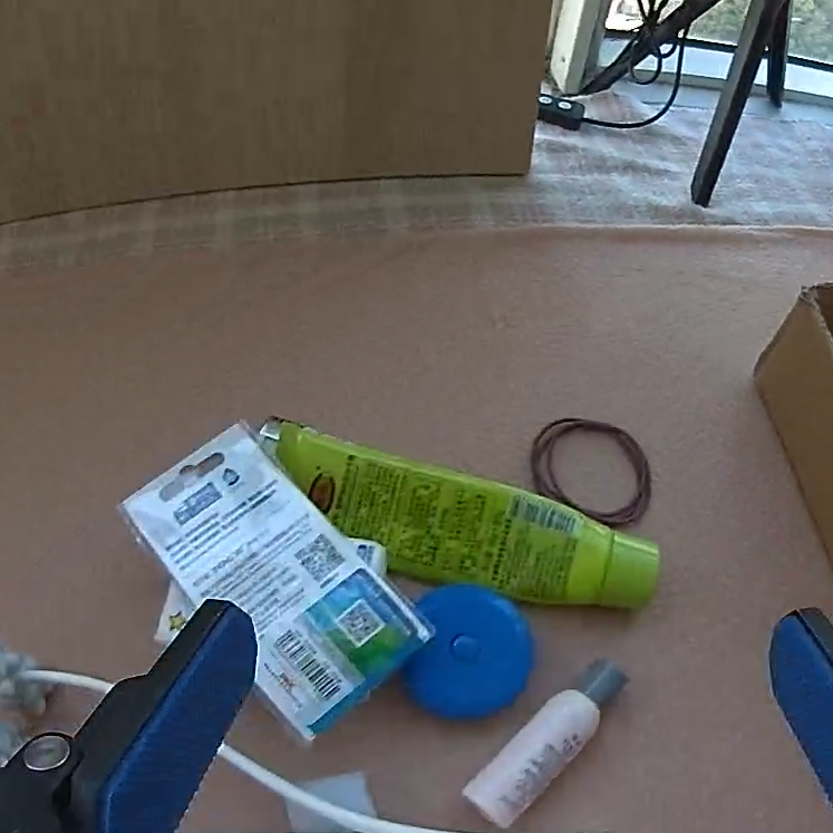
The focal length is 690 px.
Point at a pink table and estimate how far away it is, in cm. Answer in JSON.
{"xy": [65, 367], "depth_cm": 28.2}
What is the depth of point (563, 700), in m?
0.223
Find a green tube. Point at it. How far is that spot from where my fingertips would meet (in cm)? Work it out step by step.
Where the fingertips would meet: pixel (511, 589), depth ≈ 13.1 cm
Green tube: pixel (466, 517), depth ≈ 25.4 cm
Ahead = object depth − fingertip depth = 25.4 − 13.1 = 12.3 cm
Right of the fingertips ≈ -1.7 cm
Down from the fingertips ≈ 0.5 cm
Distance = √(ahead² + right² + down²) = √(12.3² + (-1.7)² + 0.5²) = 12.4 cm
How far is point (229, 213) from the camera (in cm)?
35.3
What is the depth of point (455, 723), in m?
0.227
